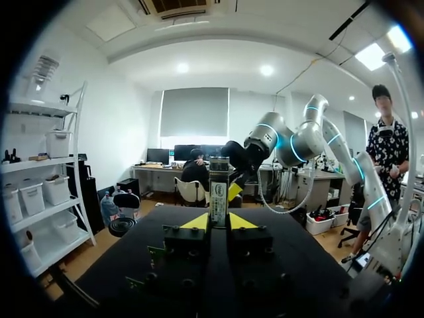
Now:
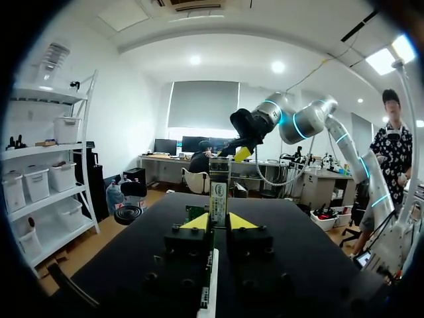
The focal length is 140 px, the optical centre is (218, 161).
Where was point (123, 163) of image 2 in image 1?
[116, 175]
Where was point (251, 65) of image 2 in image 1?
[240, 70]
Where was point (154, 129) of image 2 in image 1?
[146, 139]
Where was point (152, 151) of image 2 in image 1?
[144, 161]
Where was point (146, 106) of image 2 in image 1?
[136, 116]
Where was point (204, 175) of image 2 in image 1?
[196, 183]
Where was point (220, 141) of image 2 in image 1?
[212, 148]
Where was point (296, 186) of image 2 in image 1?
[291, 189]
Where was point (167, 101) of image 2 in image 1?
[158, 110]
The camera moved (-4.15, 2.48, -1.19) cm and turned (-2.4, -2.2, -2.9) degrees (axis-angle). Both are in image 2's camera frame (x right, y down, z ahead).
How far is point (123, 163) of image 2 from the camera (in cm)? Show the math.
Match in image 1: (116, 175)
Lens distortion: too large to triangulate
Depth ≈ 212.6 cm
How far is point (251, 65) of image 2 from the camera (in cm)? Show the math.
Match in image 1: (240, 70)
Lens distortion: too large to triangulate
Depth ≈ 209.9 cm
